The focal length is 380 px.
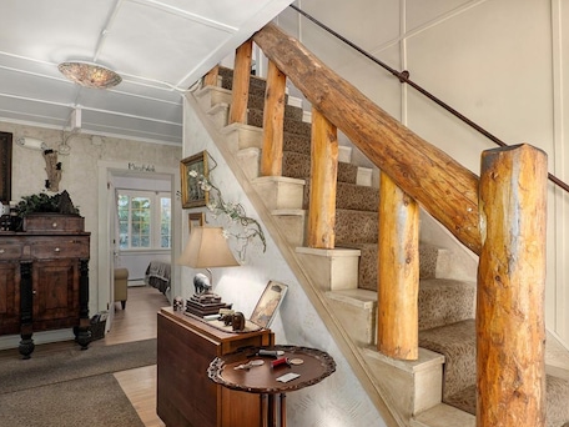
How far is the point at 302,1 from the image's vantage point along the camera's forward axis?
399 centimetres

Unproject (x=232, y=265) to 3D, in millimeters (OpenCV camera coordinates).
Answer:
(-304, 310, 2294)

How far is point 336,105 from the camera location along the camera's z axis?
177 cm

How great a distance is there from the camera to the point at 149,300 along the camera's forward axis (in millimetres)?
7496

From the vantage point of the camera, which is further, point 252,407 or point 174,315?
point 174,315

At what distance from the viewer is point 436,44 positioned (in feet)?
8.79

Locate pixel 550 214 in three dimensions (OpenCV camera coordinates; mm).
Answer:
(1503, 4, 2079)

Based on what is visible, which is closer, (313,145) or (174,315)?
(313,145)

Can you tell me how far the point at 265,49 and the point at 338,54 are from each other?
4.20 ft

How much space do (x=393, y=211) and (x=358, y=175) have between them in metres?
1.48

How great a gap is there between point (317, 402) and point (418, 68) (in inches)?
93.1

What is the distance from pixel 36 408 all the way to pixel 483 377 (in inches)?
128

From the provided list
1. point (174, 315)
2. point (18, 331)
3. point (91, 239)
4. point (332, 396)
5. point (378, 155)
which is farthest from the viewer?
point (91, 239)

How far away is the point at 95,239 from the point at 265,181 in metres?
3.84

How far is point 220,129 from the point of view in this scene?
2.87 metres

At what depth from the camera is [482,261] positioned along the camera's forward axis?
3.65 feet

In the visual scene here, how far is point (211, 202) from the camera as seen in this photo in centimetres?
278

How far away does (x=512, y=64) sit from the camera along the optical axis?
2.26 m

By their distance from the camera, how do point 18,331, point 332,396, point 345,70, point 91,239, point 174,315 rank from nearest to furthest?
point 332,396 < point 174,315 < point 345,70 < point 18,331 < point 91,239

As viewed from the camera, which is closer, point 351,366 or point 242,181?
point 351,366

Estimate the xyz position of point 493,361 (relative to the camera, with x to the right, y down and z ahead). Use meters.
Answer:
(0.60, 0.43, 1.06)

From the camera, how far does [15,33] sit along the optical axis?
8.53 ft

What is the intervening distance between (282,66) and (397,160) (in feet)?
3.75
